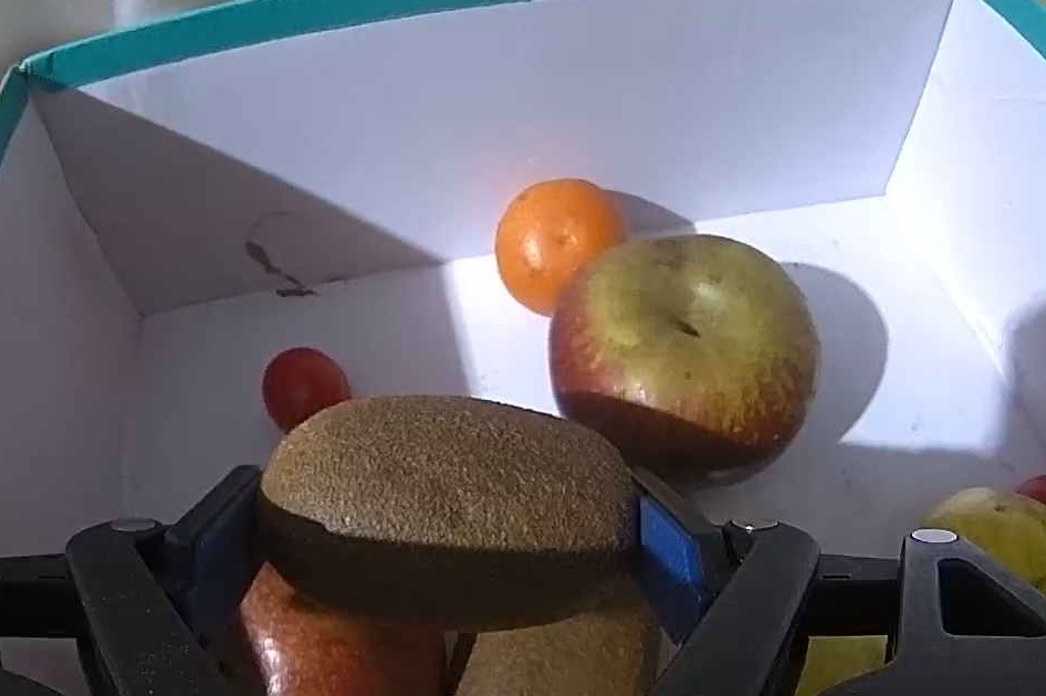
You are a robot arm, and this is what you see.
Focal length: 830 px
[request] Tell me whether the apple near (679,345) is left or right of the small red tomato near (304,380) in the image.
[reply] right
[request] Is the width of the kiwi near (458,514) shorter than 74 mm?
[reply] yes
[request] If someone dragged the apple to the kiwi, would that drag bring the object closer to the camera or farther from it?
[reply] closer
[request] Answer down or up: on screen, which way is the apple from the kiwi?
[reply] up
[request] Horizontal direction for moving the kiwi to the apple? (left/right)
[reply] right
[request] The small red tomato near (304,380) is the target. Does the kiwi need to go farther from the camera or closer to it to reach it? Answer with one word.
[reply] farther
